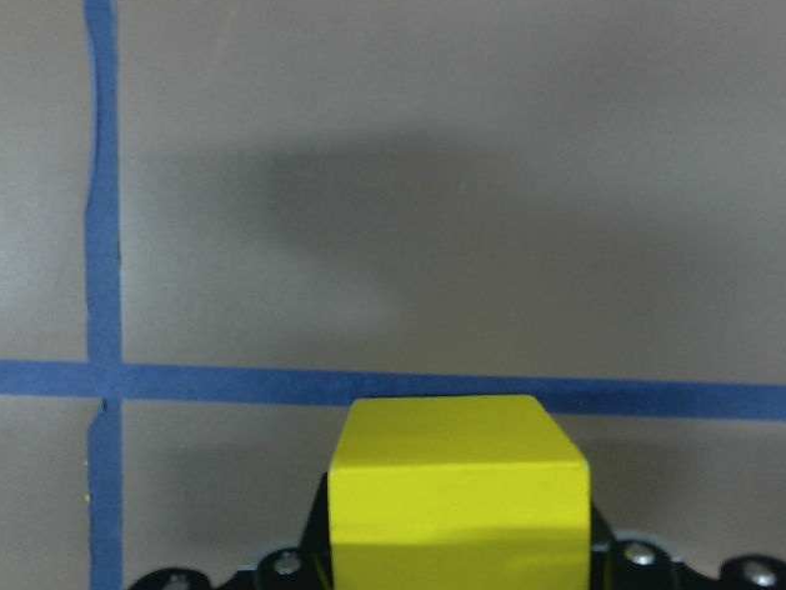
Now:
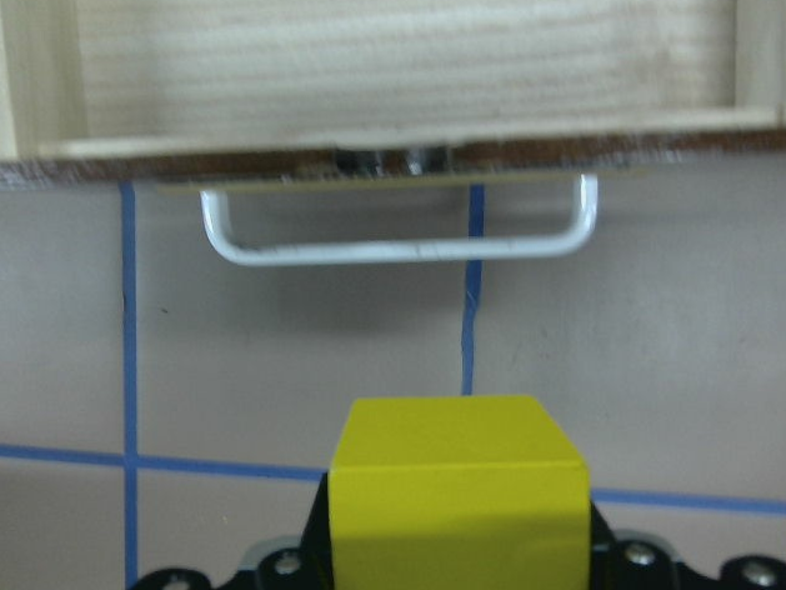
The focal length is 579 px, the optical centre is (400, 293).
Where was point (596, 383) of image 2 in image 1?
[444, 108]
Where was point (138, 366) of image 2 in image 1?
out of view
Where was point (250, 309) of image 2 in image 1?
out of view
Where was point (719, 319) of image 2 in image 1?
out of view
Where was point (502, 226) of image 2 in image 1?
out of view
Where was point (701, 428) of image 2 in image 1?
[716, 217]
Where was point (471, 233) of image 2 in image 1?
out of view
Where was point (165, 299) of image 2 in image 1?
out of view
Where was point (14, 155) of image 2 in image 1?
out of view
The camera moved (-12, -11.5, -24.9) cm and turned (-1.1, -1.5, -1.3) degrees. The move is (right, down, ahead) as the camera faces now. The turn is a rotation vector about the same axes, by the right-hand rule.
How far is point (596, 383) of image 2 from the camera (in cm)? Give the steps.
Match in image 1: (444, 108)
Lens distortion: small
Corrected for the turn = (444, 108) rotated by (1.1, 1.5, 1.3) degrees = (464, 96)
Disparity in y = 96 − 383 = -287 px
Pixels from centre = 96 − 293 = -197 px
Depth = (focal length × move down − pixels from centre × move ahead) / disparity = (579 × (-11.5) − (-197) × (-24.9)) / (-287) = (-6658.5 − 4905.3) / (-287) = -11563.8 / (-287) = 40.3 cm
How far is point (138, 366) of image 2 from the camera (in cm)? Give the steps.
Match in image 1: out of view, so can't triangulate
Estimated depth ≈ 42.7 cm
